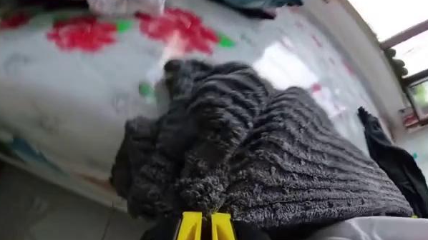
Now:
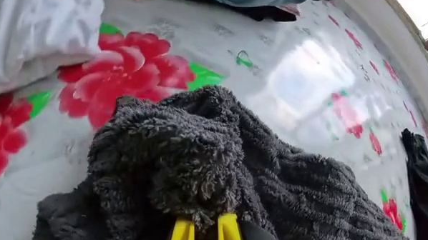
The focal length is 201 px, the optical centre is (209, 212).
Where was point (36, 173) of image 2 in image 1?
[127, 61]
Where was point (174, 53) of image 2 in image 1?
[206, 27]
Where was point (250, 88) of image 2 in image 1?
[252, 57]
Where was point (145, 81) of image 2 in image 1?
[193, 37]
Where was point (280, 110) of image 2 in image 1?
[271, 73]
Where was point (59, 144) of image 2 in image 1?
[143, 51]
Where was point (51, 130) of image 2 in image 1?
[135, 43]
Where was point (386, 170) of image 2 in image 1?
[346, 133]
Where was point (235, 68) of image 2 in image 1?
[242, 44]
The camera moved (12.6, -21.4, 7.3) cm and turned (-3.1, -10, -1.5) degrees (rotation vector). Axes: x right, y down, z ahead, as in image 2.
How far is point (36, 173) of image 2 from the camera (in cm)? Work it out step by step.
Match in image 1: (127, 61)
Lens distortion: too large to triangulate
Estimated depth ≈ 18.6 cm
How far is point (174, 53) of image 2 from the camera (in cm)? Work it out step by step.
Match in image 1: (206, 27)
Lens distortion: too large to triangulate
Estimated depth ≈ 26.7 cm
